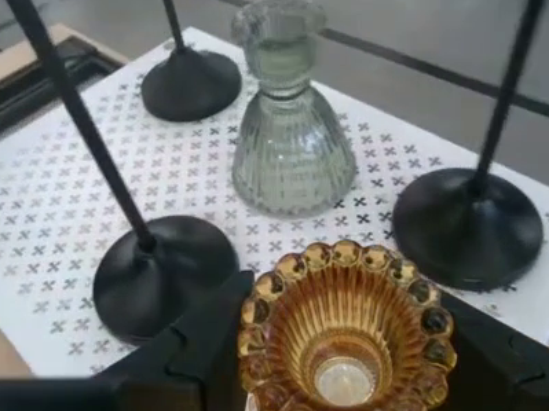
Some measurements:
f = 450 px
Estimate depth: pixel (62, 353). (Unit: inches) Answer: 7.6in
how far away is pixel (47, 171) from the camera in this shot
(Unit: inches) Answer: 10.5in
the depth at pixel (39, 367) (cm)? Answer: 19.0cm
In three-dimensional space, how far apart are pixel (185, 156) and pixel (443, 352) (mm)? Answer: 215mm
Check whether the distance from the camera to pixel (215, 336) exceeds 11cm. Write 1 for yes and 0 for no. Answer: 0
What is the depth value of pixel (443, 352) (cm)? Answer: 7.1cm
